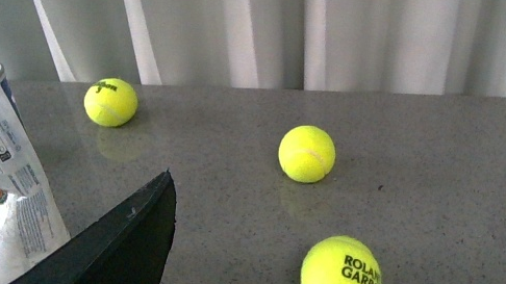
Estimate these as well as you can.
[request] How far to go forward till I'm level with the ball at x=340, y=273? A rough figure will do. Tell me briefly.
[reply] 14 centimetres from the fingertips.
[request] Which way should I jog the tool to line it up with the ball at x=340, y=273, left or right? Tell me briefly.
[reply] Should be right.
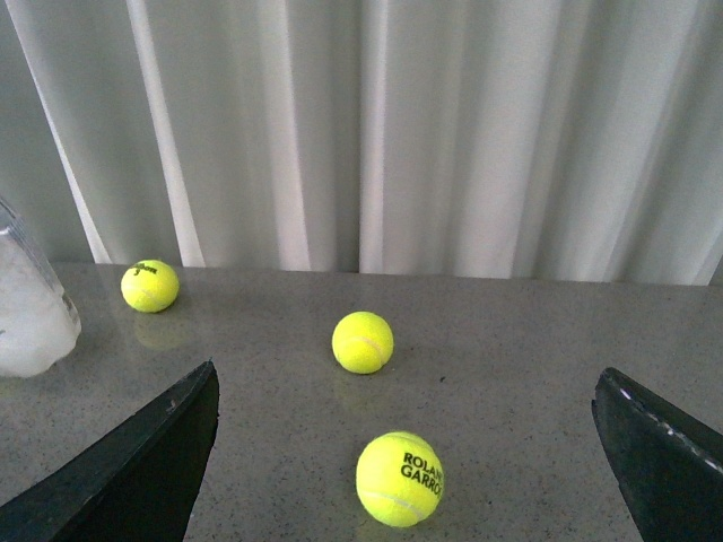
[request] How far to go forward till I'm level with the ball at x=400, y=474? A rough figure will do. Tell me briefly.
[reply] 14 centimetres from the fingertips.
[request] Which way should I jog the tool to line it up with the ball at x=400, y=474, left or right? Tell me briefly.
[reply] Should be right.
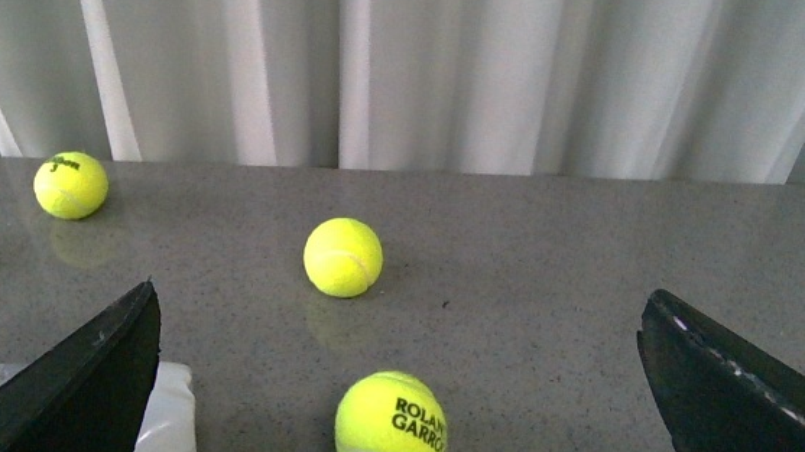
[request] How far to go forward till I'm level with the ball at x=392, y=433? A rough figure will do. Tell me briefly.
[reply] 13 centimetres from the fingertips.
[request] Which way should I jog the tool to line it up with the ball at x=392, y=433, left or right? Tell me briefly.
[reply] Should be right.
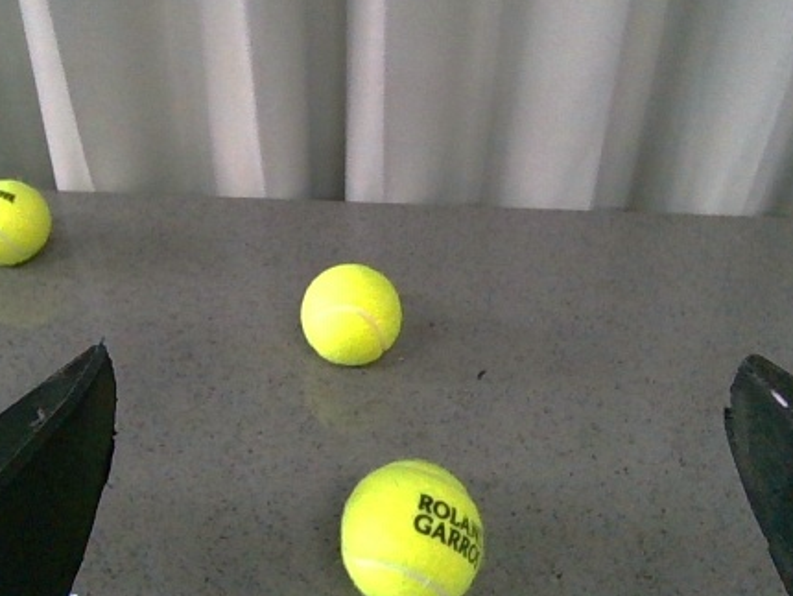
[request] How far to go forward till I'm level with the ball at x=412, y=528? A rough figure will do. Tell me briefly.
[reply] 14 centimetres from the fingertips.
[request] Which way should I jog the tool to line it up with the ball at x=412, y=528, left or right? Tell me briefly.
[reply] Should be right.
